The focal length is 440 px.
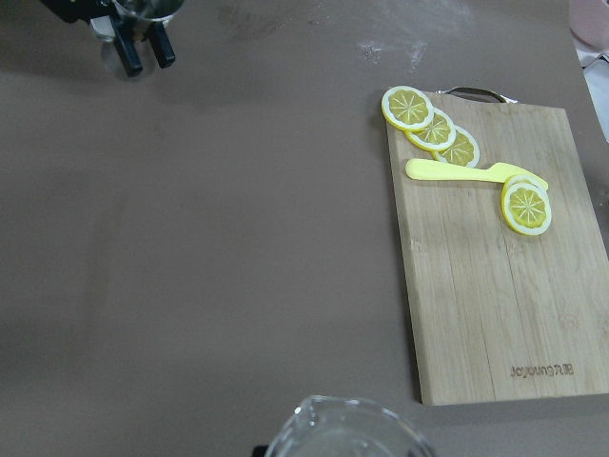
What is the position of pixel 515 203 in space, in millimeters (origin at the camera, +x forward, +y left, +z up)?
(460, -219, 25)

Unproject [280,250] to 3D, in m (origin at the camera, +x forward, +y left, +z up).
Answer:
(0.408, 0.024, -0.022)

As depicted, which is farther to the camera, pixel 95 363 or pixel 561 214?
pixel 561 214

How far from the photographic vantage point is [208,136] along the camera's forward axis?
0.430 metres

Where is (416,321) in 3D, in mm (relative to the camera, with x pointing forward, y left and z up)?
(405, -102, -87)

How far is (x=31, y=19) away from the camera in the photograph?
1.396 ft

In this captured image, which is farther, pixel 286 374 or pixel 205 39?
pixel 205 39

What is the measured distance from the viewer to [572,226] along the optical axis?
18.96 inches

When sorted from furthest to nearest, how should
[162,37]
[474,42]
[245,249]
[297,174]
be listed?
[474,42]
[297,174]
[245,249]
[162,37]

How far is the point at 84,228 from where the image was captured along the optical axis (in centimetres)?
37.1

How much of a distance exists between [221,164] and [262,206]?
0.057 metres

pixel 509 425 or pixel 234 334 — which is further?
pixel 509 425

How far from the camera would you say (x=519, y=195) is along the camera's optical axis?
464mm

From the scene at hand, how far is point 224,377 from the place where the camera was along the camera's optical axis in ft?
1.176

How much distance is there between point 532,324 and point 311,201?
246 millimetres

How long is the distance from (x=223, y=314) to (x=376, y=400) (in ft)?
0.499

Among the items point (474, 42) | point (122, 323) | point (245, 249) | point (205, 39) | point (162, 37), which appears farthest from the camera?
point (474, 42)

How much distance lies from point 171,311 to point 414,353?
0.220 metres

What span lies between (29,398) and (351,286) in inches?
10.69

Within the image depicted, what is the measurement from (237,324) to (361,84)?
0.986 feet

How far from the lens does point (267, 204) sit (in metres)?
0.421

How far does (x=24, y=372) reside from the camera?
1.066 feet

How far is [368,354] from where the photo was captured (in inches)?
15.54
